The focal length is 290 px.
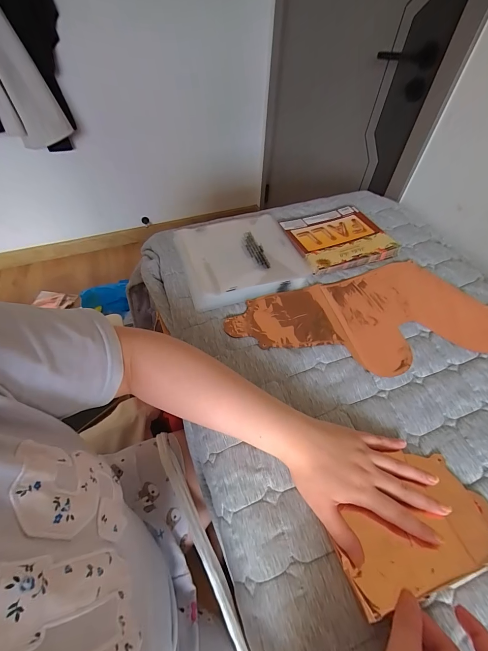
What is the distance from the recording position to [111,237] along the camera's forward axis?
1.57 meters

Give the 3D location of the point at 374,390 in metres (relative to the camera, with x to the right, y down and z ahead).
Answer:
(0.186, 0.092, 0.406)

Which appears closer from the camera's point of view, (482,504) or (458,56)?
(482,504)

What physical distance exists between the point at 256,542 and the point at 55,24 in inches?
56.62

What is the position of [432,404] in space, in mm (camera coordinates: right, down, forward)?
(262, 109, 396)

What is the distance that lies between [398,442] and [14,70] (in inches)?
54.36

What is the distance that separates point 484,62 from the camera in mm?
665

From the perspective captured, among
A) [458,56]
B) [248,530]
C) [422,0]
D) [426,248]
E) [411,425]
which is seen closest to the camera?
[248,530]

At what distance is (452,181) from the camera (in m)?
0.83

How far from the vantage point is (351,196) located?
28.38 inches

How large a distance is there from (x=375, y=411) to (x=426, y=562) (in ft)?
0.52

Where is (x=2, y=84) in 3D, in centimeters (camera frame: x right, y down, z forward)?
(-74.8, -74.5, 88.4)

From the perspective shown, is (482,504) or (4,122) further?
(4,122)

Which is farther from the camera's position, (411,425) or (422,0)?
(422,0)

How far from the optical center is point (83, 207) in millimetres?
1620

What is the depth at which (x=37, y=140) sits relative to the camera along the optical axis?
100.3cm

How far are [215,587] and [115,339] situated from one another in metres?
0.42

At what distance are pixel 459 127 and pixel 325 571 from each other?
1.02m

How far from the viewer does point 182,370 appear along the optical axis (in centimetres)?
34.8

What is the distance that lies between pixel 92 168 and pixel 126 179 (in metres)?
0.15

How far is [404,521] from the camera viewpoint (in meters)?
0.30

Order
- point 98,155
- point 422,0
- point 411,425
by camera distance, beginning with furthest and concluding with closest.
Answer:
point 98,155 → point 422,0 → point 411,425

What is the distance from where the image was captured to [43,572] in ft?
0.62
